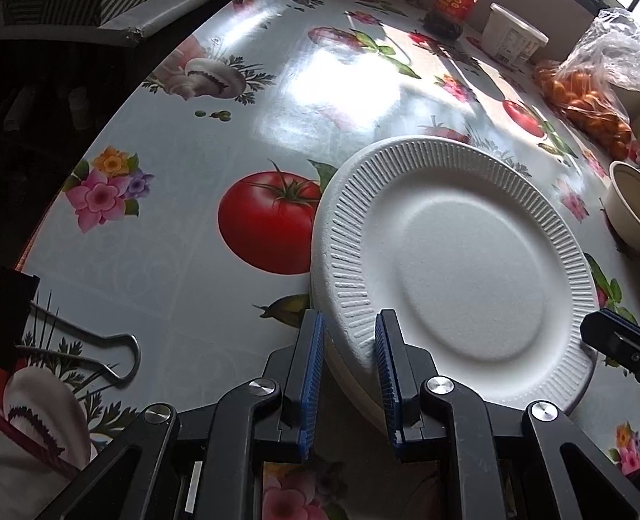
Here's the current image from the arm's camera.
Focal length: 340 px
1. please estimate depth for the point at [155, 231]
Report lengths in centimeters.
16.0 centimeters
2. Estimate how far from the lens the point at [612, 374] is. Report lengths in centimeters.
18.1 centimeters
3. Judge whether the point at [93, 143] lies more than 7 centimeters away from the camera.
Yes
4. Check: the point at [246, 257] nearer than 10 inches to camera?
Yes
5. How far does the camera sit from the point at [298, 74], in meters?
0.260 meters
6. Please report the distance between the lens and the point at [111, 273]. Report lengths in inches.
5.7 inches
